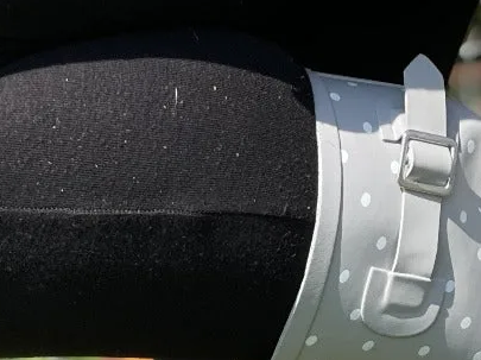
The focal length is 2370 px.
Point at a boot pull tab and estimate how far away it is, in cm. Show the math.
Location: (418, 209)
Edge pixels: (398, 335), (434, 65)
Size in the image = sqrt((434 - 398)**2 + (335 - 65)**2) = 272 px
Physical size ~ 13.2 cm
Distance = focal length * physical size / size in the image = 2370 * 13.2 / 272 = 115.0 cm
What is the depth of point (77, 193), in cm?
111.7
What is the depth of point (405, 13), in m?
1.244
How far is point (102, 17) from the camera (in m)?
1.141
